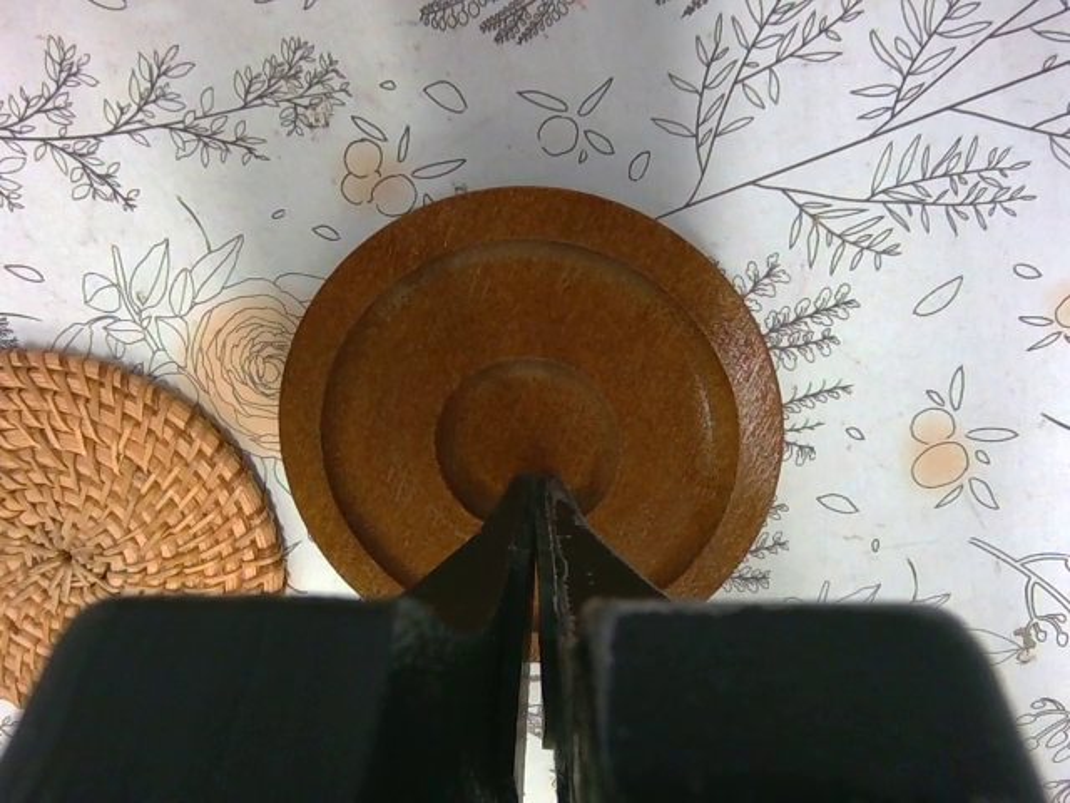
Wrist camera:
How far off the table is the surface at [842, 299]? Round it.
It's 0 inches up.
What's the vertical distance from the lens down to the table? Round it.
The camera is at 6 inches.
